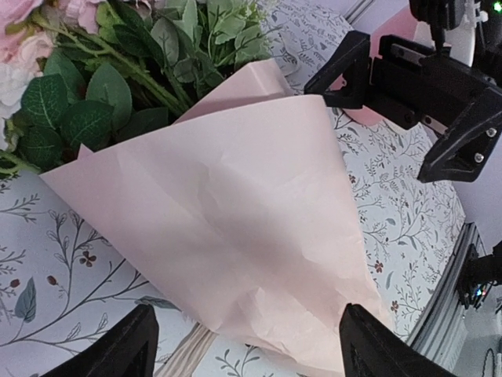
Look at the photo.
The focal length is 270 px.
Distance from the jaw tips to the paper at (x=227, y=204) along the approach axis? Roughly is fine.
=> 5 cm.
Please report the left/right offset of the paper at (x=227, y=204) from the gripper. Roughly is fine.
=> Left: 1 cm.
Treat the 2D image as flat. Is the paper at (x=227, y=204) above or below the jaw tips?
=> Above.
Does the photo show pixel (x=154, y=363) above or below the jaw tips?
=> Below.
